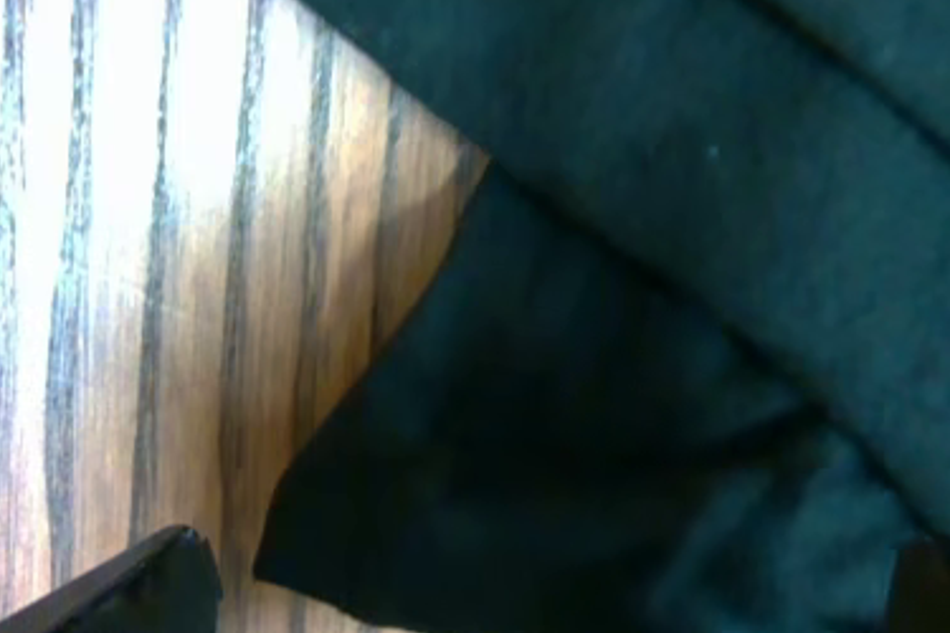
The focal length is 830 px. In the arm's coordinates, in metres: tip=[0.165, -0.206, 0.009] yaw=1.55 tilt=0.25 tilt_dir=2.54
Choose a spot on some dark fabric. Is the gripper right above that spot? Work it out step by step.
Dark fabric: pixel (910, 87)
Going straight down, the gripper lands at: (534, 504)
Error right in the picture: about 0.048 m
Error up in the picture: about 0.055 m
Picture right, in the arm's axes = (cos(yaw), sin(yaw)) = (cos(1.55), sin(1.55)) = (0.021, 1.000)
Picture up, in the arm's axes = (-sin(yaw), cos(yaw)) = (-1.000, 0.021)
Move = error right * picture right + error up * picture up = 0.048 * (0.021, 1.000) + 0.055 * (-1.000, 0.021) = (-0.054, 0.049) m
Target = tip + move = (0.165, -0.206) + (-0.054, 0.049) = (0.111, -0.157) m
Distance to move = sqrt((-0.054)^2 + 0.049^2) = 0.073 m
Lined up (within 0.02 m)? 0.073 >= 0.02, so no
